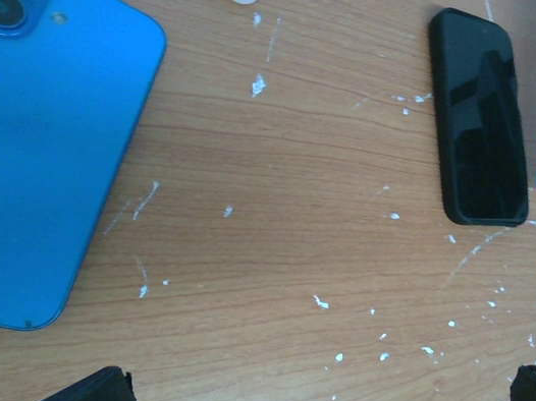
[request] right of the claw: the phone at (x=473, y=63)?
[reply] Yes
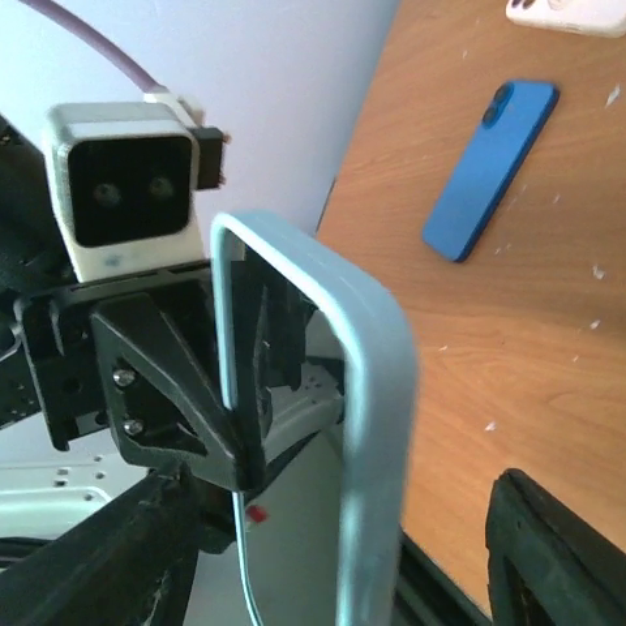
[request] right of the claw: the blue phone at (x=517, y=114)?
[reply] Yes
